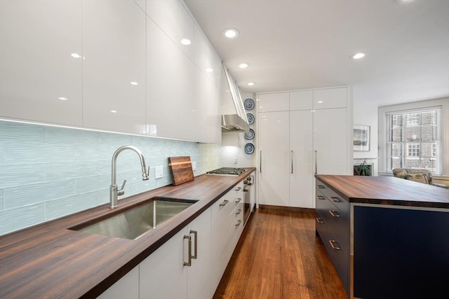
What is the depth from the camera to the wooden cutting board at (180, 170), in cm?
195.6
